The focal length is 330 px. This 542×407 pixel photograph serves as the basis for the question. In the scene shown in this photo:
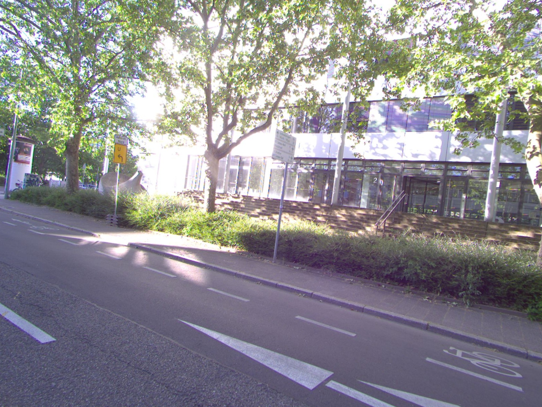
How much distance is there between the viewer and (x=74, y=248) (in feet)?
28.7

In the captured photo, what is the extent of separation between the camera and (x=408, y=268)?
24.8ft

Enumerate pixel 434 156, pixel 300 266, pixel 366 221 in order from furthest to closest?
pixel 434 156, pixel 366 221, pixel 300 266

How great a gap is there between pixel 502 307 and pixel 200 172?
27.0 metres

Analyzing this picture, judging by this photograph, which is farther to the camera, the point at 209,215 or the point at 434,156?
the point at 434,156

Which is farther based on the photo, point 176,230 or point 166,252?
point 176,230

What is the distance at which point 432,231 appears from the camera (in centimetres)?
1412

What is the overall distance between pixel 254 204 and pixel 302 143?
22.6ft

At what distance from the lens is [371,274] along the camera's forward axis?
324 inches

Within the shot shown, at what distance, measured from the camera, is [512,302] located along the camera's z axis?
6.61 meters

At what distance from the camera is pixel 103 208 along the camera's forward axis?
48.2 feet

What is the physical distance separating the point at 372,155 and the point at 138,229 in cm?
1476

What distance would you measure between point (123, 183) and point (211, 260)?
11.0m

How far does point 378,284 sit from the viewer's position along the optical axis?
788 cm

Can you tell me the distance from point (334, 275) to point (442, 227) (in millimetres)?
8154

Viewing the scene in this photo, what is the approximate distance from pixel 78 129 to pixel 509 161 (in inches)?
892

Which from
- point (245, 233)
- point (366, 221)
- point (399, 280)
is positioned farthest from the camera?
point (366, 221)

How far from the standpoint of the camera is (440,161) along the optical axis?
1901cm

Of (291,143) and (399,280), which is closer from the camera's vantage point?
(399,280)

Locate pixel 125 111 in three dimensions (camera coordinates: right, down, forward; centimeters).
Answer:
(-851, -518, 2027)

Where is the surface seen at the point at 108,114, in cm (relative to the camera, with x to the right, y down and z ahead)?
(-910, -479, 1953)

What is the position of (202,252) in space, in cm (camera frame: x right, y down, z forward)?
(-200, 140, 999)

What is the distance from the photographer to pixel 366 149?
21658 mm
